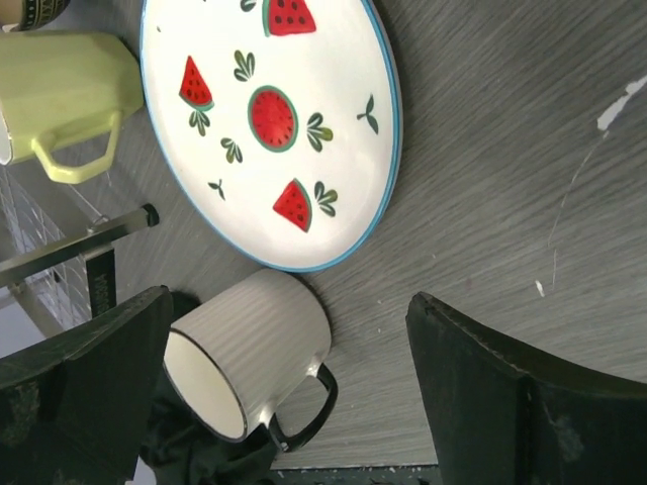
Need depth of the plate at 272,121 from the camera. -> 0.265 m
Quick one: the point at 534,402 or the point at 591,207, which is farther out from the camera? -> The point at 591,207
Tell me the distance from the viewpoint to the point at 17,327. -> 0.756 m
